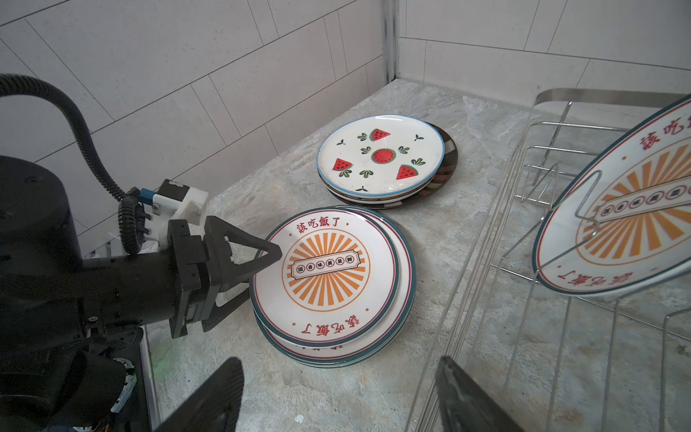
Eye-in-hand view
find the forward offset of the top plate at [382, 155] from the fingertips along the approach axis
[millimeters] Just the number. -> 360
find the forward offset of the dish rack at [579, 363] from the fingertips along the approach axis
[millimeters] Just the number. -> 83
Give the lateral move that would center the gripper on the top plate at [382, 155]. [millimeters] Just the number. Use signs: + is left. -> -90
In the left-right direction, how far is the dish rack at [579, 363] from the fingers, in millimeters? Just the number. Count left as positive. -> -229
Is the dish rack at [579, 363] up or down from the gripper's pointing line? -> down
